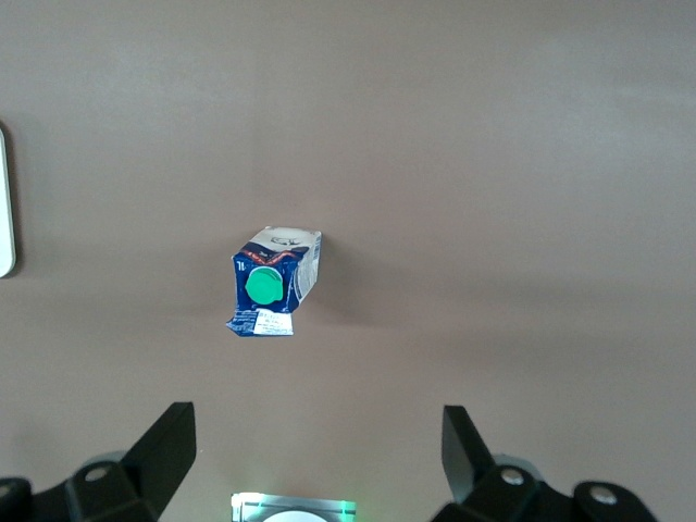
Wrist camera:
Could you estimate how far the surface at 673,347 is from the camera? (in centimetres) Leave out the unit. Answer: 59.4
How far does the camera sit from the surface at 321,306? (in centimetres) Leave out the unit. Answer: 58.7
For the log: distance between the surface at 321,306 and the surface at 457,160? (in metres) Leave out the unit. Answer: 0.266
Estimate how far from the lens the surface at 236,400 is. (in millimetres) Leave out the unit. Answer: 622
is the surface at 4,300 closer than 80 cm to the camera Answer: yes
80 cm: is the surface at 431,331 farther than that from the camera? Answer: no
